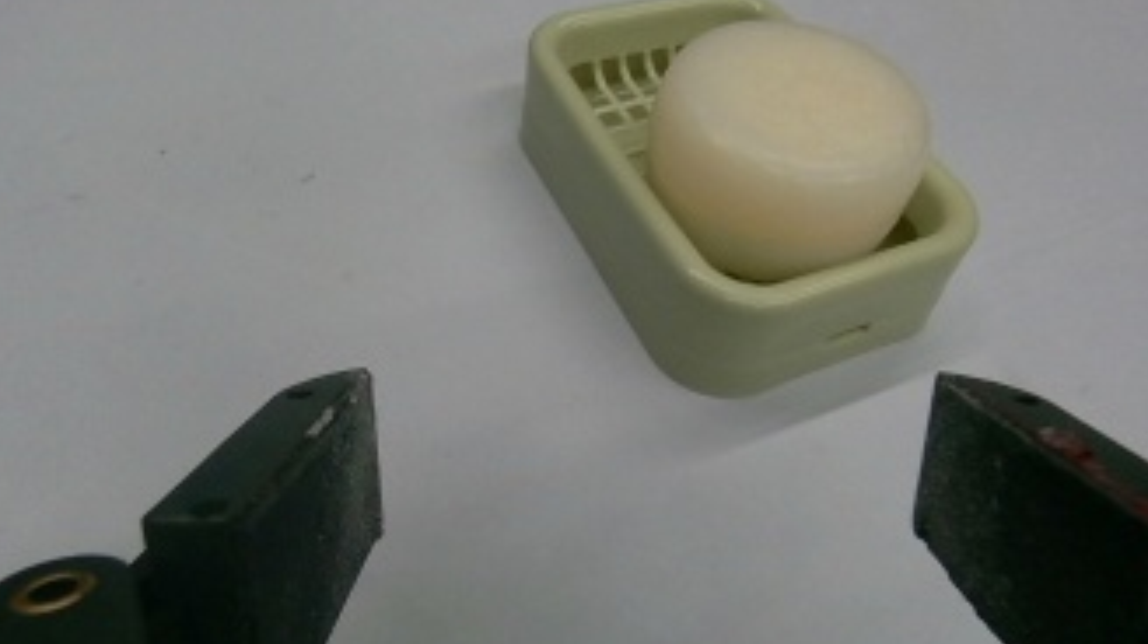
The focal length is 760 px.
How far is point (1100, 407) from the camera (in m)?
0.197
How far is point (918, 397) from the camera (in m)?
0.194
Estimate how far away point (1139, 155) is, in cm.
26.3
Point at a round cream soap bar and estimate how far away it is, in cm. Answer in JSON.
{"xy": [789, 141], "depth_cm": 16.9}
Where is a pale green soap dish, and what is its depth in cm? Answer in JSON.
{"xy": [736, 334], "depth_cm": 17.1}
